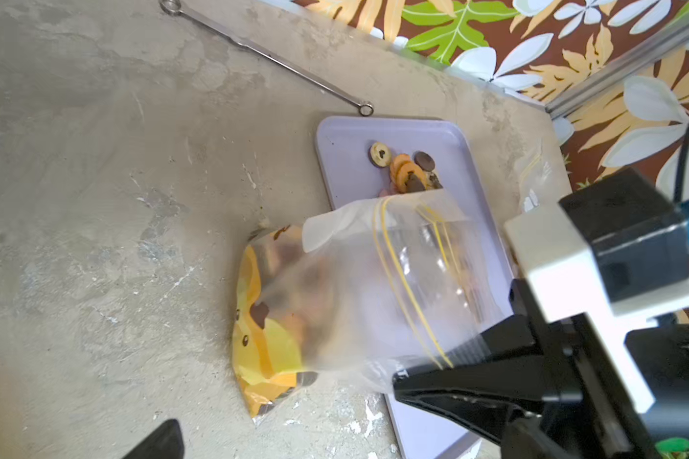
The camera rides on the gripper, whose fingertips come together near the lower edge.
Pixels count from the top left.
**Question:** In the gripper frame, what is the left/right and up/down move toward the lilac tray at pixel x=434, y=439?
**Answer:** 0.097 m right, then 0.242 m down

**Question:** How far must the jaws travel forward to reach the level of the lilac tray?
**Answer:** Approximately 0.172 m

